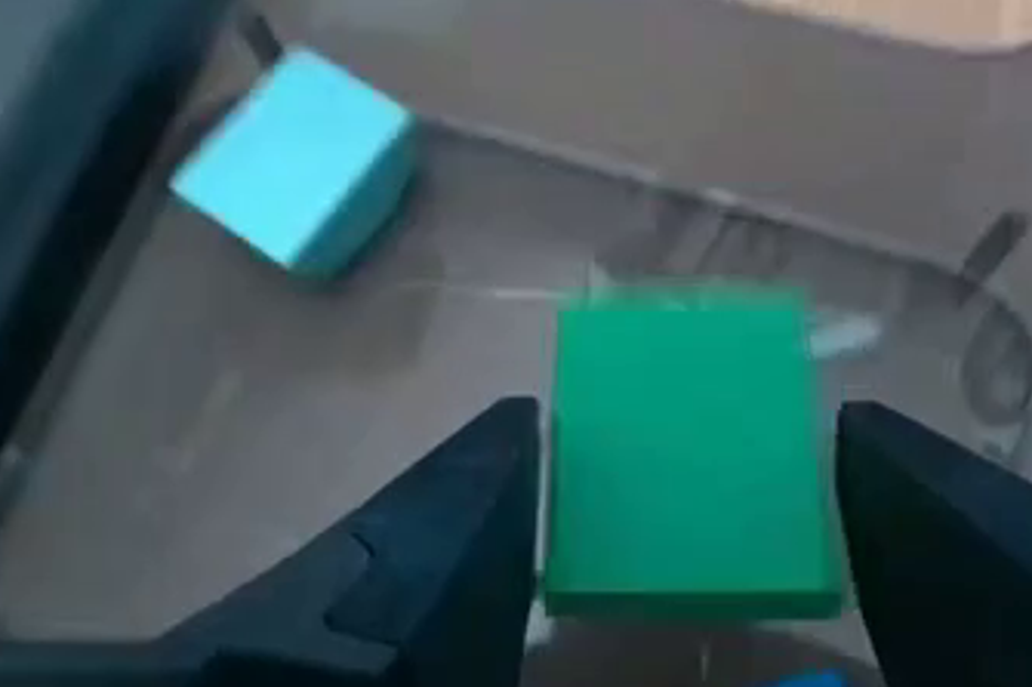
Identify the direction, left or right, in which the green block at x=688, y=491 must move to be horizontally centred in the picture.
A) left
B) right
-> A)
Across the image, toward the blue block at x=297, y=177, which way does the green block at x=688, y=491 need to go? Left or right?
A) right
B) left
-> B)
With respect to the camera, is the green block at x=688, y=491 moved farther or closer when it's brought to the blue block at x=297, y=177?
A) farther
B) closer
-> A)
Is the blue block at x=297, y=177 thinner than 7.2 centimeters across?
A) No
B) Yes
-> B)
vertically in the picture, does the green block at x=688, y=491 go down or up to reach the blue block at x=297, y=177?
A) up
B) down
-> A)
